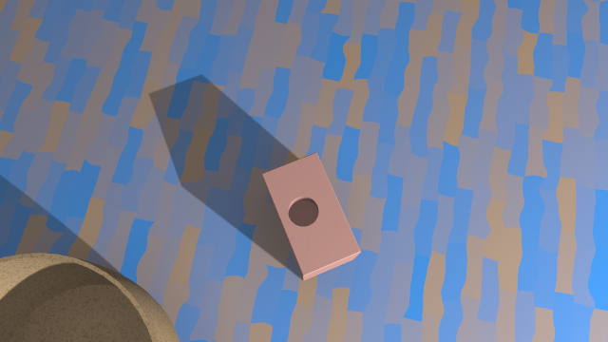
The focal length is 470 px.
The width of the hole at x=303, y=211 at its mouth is 18 mm.
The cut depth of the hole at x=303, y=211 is 9 mm.
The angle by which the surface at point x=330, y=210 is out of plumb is 90°.
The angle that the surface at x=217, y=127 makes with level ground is 0°.
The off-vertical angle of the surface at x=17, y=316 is 15°.
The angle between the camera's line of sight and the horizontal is 74°.
